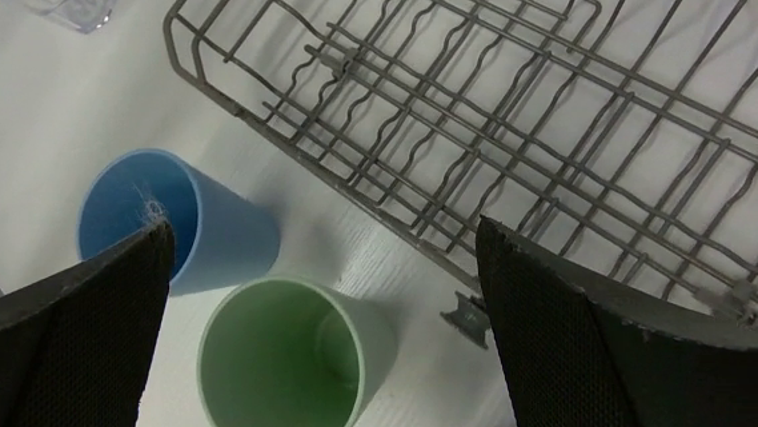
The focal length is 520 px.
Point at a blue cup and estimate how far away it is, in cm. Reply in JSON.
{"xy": [227, 236], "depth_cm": 30.8}
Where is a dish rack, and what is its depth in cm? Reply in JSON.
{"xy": [554, 86], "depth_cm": 35.4}
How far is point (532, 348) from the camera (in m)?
0.109
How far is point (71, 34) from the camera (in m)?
0.530
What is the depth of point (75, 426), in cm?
9.3
